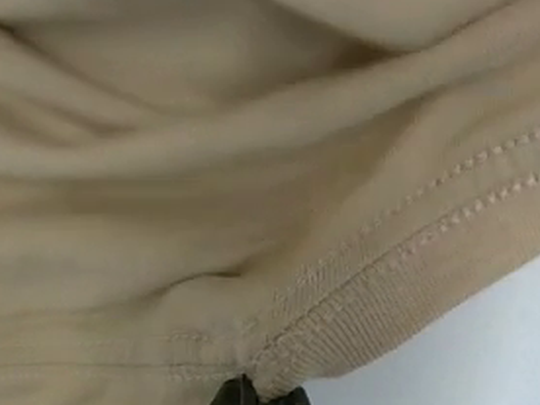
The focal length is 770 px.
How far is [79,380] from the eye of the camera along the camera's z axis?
193 millimetres

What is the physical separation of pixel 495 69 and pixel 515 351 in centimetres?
8.1

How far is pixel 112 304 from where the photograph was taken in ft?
0.60

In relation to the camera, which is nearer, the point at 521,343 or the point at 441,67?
the point at 441,67

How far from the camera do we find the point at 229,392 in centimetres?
13.1

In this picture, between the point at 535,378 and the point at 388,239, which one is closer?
the point at 388,239

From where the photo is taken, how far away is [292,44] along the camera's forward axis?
0.510ft

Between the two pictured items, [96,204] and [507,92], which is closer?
[507,92]

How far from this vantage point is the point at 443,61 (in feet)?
0.47

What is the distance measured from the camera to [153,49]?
160mm

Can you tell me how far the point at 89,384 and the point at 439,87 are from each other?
0.11 metres

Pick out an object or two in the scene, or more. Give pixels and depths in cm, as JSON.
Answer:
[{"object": "t-shirt", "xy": [161, 128], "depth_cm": 16.4}]

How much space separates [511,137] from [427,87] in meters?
0.02

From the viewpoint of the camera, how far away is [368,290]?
0.474 ft

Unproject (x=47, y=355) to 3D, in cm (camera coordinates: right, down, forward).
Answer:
(-5.6, 3.9, 19.4)

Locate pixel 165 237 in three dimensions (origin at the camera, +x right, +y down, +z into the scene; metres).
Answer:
(-0.023, 0.008, 0.171)

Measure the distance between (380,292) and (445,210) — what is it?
20mm

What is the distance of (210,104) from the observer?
16.4 cm
